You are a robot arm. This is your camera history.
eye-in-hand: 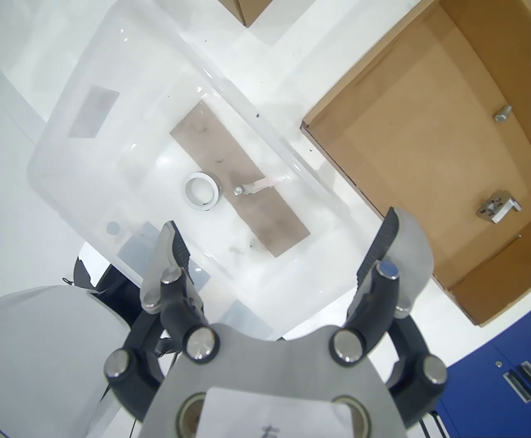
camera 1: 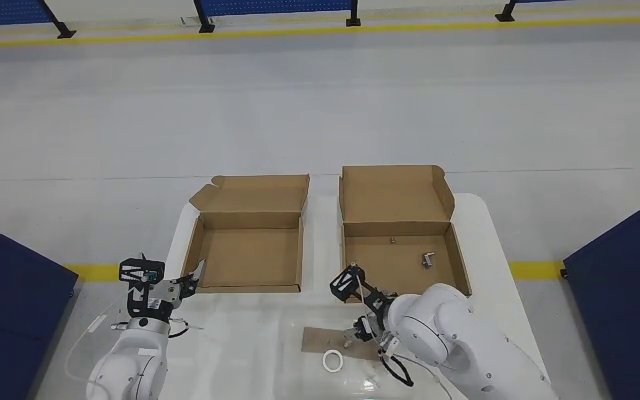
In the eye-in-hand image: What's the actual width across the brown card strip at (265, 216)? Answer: 5.8 cm
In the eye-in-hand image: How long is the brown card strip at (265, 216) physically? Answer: 21.9 cm
